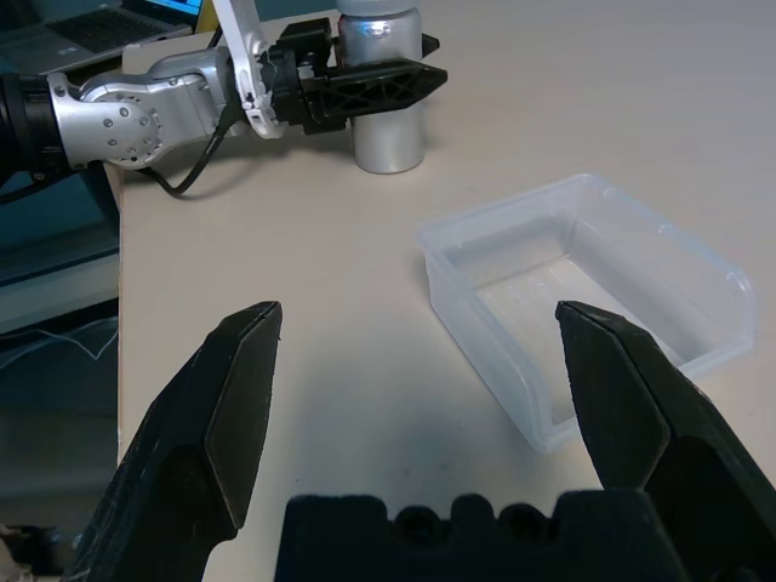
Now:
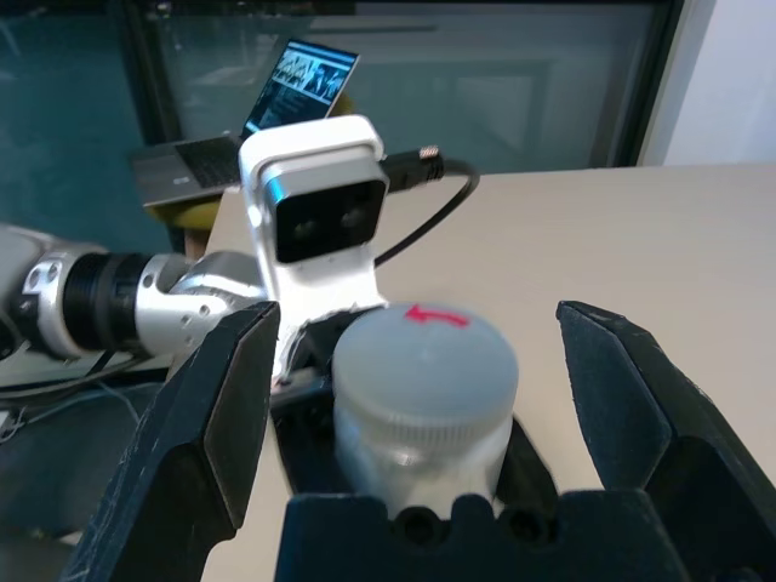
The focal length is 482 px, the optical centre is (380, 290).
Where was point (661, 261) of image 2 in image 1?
[591, 30]
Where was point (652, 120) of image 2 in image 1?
out of view
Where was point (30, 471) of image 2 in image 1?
out of view
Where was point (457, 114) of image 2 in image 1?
out of view
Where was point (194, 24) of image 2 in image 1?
out of view
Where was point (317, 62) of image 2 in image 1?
out of view
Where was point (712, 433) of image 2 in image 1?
on the gripper
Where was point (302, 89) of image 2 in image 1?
out of view
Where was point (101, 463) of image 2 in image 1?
[69, 405]
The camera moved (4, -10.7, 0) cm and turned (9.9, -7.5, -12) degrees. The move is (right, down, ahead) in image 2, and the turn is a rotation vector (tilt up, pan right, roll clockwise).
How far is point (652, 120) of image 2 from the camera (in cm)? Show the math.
In image 1: out of view, so can't triangulate
Depth by eye ≈ 145.8 cm
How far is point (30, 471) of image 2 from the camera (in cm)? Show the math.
In image 1: out of view, so can't triangulate
Depth by eye ≈ 124.2 cm
